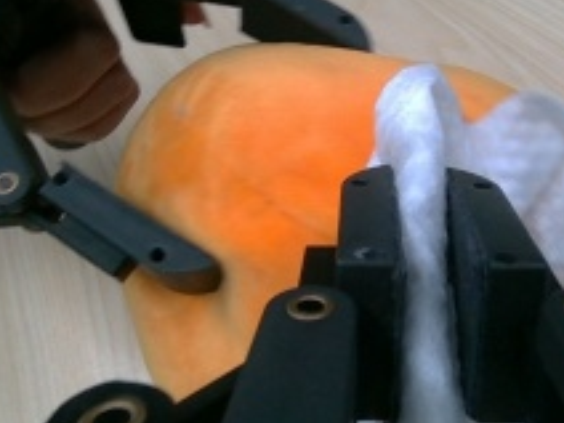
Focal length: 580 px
farther from camera (the folded white wipe at 560,184 vs the point at 102,371) = The point at 102,371.
camera-to-point at 392,365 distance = 3.0 inches.
the toy at 248,160 distance from lens = 4.9 inches.
the point at 160,307 depth value = 5.4 inches.
distance from the folded white wipe at 560,184 to the point at 102,371 = 6.8 inches.
the toy at 248,160 to the point at 392,365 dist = 2.4 inches.
straight-line distance the point at 270,222 to the point at 283,94 = 1.3 inches.
the point at 216,9 to the point at 419,416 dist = 12.8 inches.
